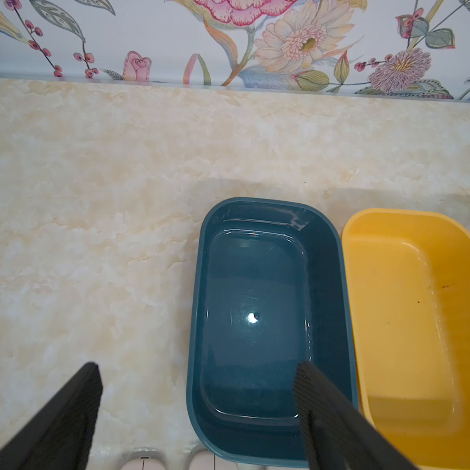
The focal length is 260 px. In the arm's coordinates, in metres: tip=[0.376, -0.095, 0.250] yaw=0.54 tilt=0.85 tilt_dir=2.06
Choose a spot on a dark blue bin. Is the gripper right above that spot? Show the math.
Dark blue bin: at (269, 304)
Where the gripper would land: (190, 355)
Gap right in the picture ≈ 0.103 m
Gap up in the picture ≈ 0.053 m
Picture right, in the arm's axes = (cos(yaw), sin(yaw)) = (cos(0.54), sin(0.54)) = (0.858, 0.514)
Picture up, in the arm's axes = (-sin(yaw), cos(yaw)) = (-0.514, 0.858)
Move = gap right × picture right + gap up × picture up = 0.103 × (0.858, 0.514) + 0.053 × (-0.514, 0.858) = (0.061, 0.098) m
Target = tip + move = (0.376, -0.095) + (0.061, 0.098) = (0.437, 0.003) m
Distance to move = √(0.061² + 0.098²) = 0.115 m
Lined up (within 0.02 m)? 0.115 ≥ 0.02, so no
